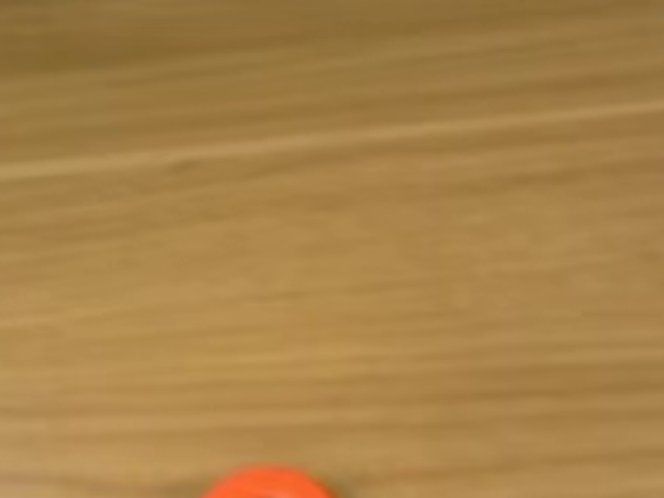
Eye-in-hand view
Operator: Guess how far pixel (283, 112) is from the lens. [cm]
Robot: 44 cm
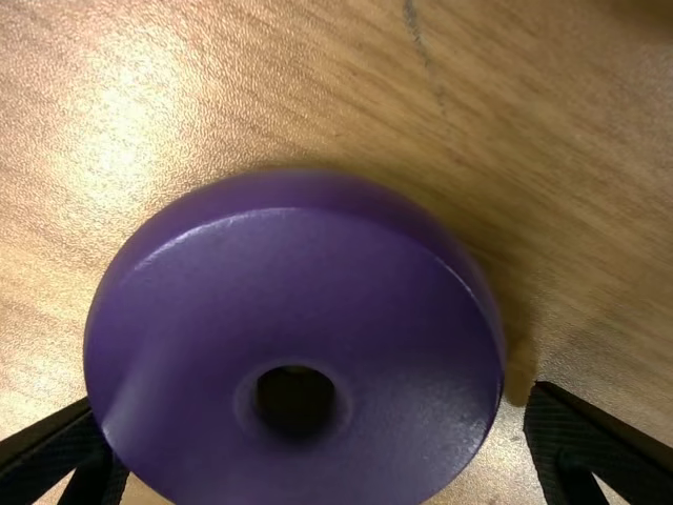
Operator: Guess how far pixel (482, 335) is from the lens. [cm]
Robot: 7 cm
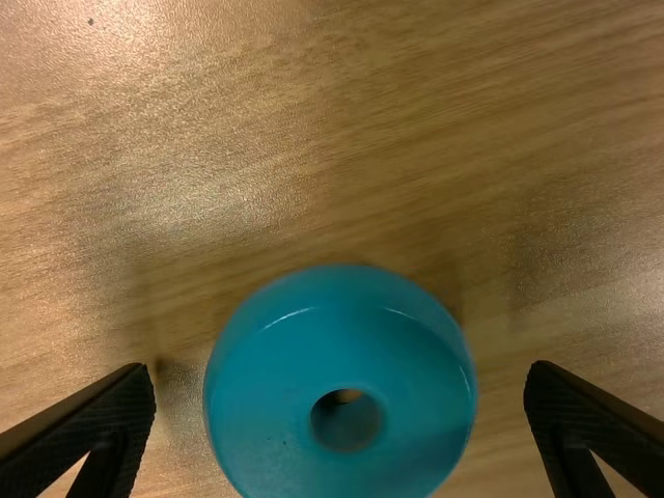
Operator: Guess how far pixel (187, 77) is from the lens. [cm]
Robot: 8 cm
